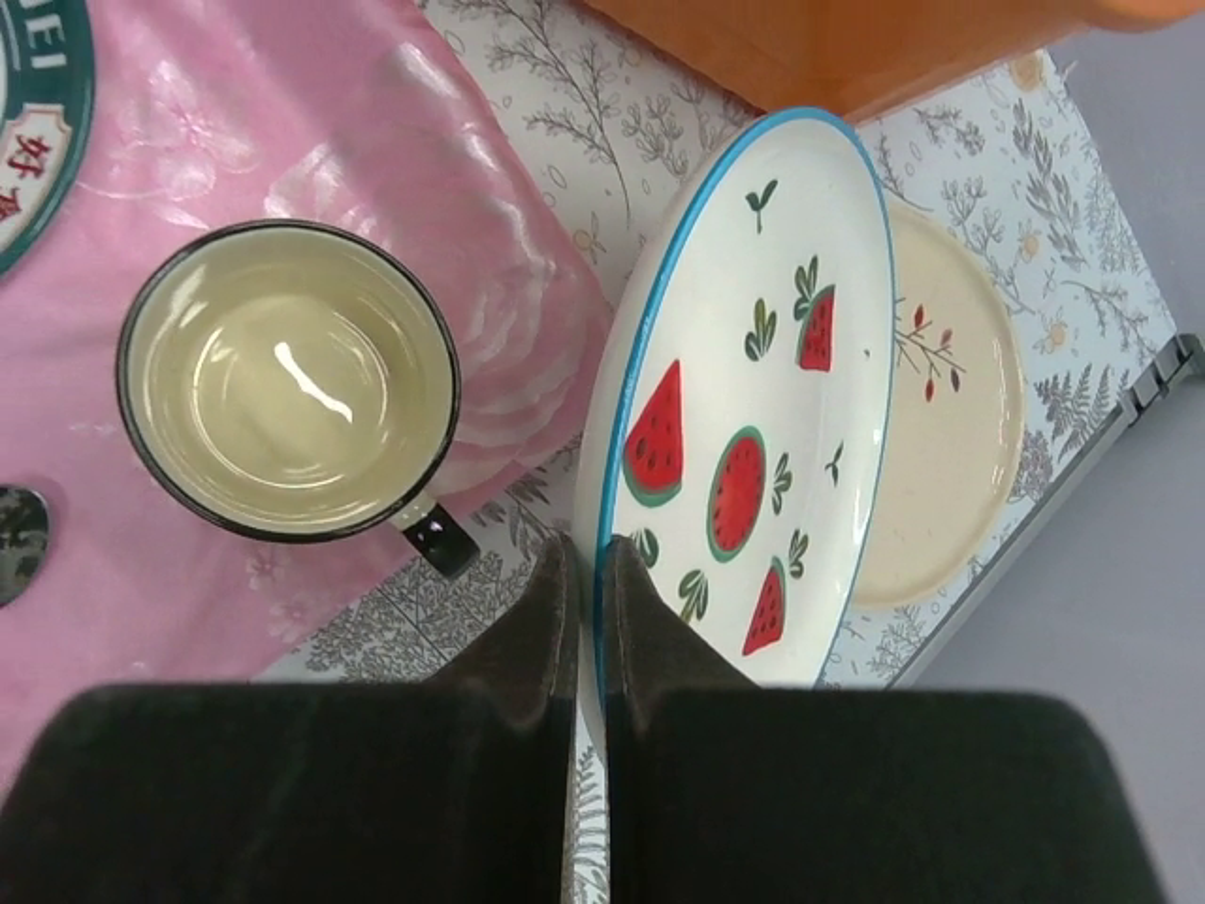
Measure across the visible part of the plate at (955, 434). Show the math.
Actual size ≈ 19.0 cm
Edges: (932, 593), (962, 248)
Size in pixels = √((962 - 932)² + (593 - 248)²) = 346 px
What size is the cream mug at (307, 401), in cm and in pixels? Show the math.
Actual size ≈ 8.8 cm
Edges: (279, 541), (342, 230)
Size in pixels = √((342 - 279)² + (541 - 230)²) = 317 px
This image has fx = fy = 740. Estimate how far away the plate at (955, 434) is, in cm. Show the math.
Depth = focal length · actual size / size in pixels = 740 · 19.0 / 346 = 40.6 cm
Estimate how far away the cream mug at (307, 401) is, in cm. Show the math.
Depth = focal length · actual size / size in pixels = 740 · 8.8 / 317 = 20.5 cm
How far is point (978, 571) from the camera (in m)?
0.431
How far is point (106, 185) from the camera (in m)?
0.248
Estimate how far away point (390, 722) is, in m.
0.033
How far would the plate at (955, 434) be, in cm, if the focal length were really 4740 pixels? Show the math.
Depth = focal length · actual size / size in pixels = 4740 · 19.0 / 346 = 260.3 cm
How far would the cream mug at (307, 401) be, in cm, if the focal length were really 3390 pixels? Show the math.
Depth = focal length · actual size / size in pixels = 3390 · 8.8 / 317 = 94.1 cm
